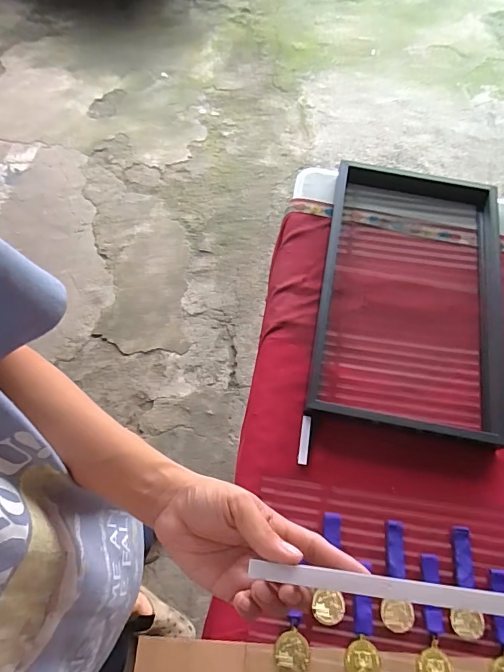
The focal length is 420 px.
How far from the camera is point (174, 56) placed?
2.367m

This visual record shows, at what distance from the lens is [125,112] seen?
2.162 meters

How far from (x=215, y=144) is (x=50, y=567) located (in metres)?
2.045

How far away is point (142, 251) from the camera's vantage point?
1.748m

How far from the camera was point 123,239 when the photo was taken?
1766 mm

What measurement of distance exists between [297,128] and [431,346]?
1.715m

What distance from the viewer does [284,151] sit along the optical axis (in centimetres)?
202.3

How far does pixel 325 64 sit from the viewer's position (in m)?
2.443

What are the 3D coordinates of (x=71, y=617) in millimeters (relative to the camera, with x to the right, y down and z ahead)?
(-172, 268, 386)

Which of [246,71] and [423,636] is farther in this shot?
[246,71]

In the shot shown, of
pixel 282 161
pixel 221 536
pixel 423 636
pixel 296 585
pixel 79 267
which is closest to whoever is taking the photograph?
pixel 296 585

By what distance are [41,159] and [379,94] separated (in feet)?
5.790

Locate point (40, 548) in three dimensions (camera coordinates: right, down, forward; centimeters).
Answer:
(-16.4, 16.5, 31.8)

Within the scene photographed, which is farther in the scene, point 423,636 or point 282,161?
point 282,161

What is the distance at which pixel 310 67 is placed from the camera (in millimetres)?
2417

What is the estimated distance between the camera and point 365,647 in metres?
0.571

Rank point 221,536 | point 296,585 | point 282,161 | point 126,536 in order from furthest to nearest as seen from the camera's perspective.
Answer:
point 282,161 → point 126,536 → point 221,536 → point 296,585

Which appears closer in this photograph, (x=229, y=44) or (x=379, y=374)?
(x=379, y=374)

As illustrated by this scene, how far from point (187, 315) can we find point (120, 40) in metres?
1.643

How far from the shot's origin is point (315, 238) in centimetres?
89.4

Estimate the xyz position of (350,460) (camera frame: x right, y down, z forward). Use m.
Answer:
(0.165, 0.209, 0.692)

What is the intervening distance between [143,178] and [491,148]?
1.702 m

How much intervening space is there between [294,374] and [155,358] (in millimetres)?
887
